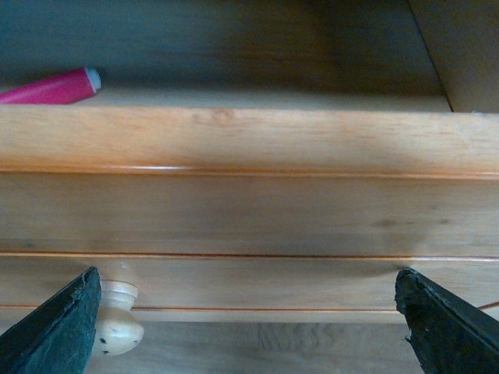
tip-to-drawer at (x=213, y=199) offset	0.8 cm left, 3.5 cm up, 1.8 cm back
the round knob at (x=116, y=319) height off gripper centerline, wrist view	1.2 cm down
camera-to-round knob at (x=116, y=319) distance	10.2 cm
